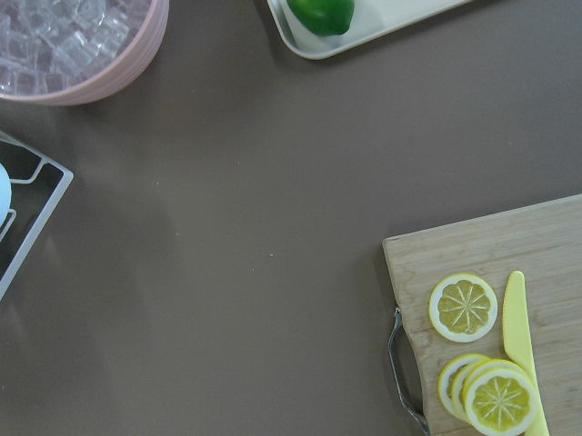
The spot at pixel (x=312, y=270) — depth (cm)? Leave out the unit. 39.1
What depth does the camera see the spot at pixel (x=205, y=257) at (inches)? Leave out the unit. 15.6
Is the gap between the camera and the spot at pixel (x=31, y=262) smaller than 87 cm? yep
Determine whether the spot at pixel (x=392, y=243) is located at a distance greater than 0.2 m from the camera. yep
